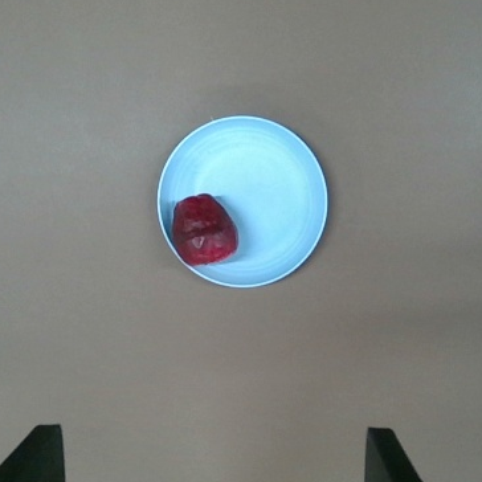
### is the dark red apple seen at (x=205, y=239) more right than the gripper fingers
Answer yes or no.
no

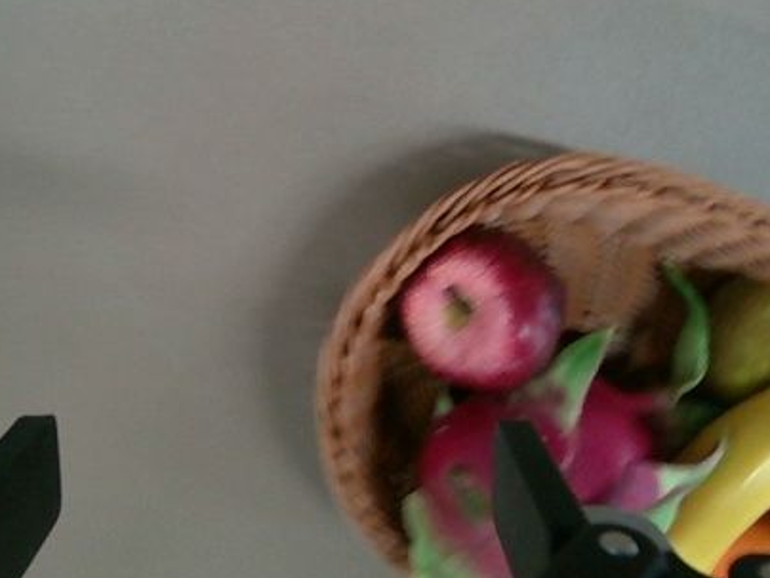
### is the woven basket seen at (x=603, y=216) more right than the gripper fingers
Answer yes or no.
yes

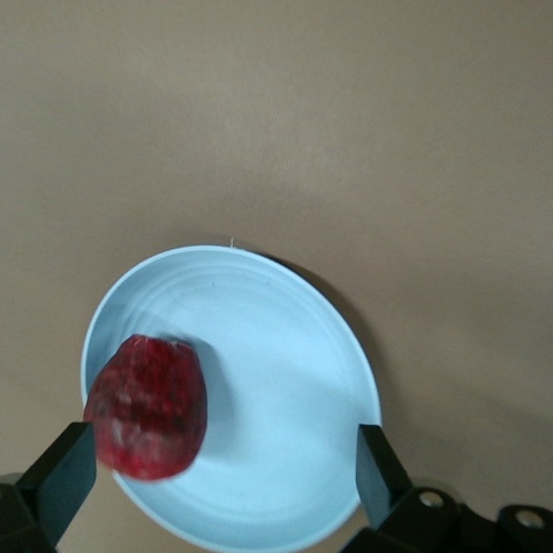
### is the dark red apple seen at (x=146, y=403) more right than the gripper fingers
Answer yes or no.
no

